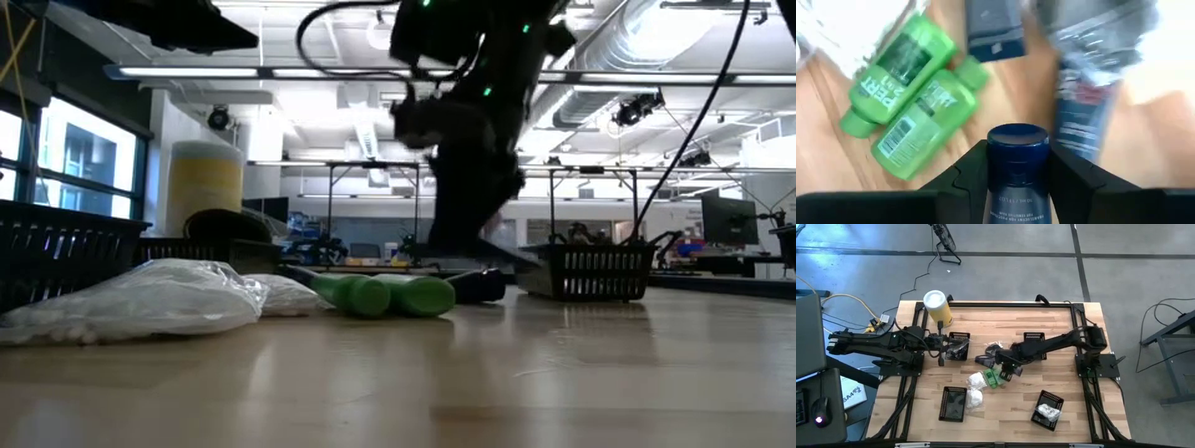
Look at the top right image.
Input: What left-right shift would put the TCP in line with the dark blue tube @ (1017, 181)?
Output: left 0.3 centimeters
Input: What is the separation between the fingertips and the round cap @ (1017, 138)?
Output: 2.1 centimeters
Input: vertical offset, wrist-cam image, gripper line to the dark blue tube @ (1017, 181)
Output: down 0.2 centimeters
